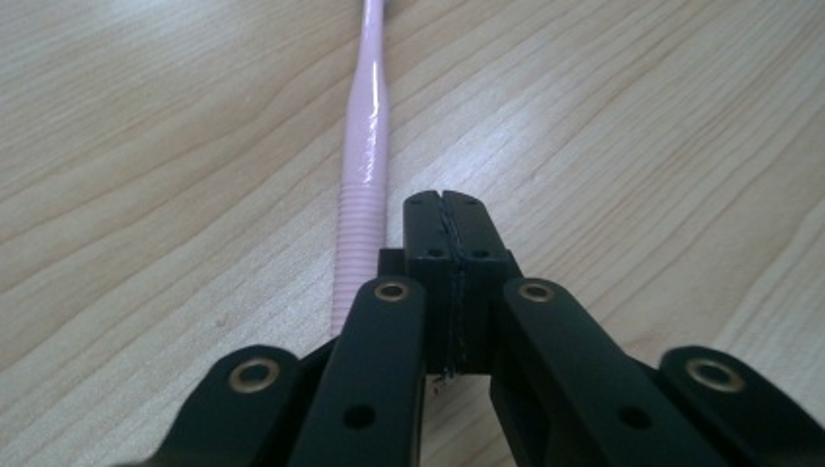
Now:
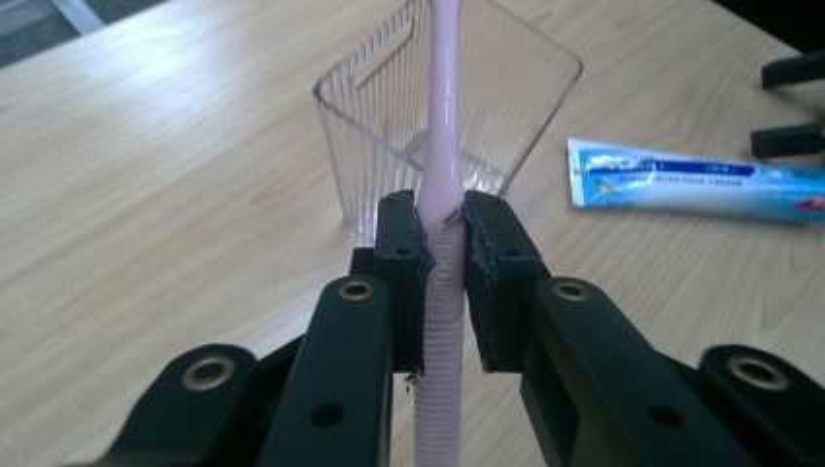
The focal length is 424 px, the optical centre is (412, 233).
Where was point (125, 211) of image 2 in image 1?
out of view
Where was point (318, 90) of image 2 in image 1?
out of view
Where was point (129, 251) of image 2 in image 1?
out of view
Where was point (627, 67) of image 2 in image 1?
out of view
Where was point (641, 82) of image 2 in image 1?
out of view
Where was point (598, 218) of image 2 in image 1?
out of view
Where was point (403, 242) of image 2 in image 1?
on the gripper
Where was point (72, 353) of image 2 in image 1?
out of view
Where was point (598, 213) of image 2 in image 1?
out of view
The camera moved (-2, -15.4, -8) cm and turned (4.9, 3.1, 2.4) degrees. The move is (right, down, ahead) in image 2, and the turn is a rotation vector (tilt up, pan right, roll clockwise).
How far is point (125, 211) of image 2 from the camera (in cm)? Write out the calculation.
Match in image 1: out of view, so can't triangulate
Depth by eye ≈ 26.8 cm
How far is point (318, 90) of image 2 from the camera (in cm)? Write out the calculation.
Match in image 1: out of view, so can't triangulate
Depth by eye ≈ 17.6 cm
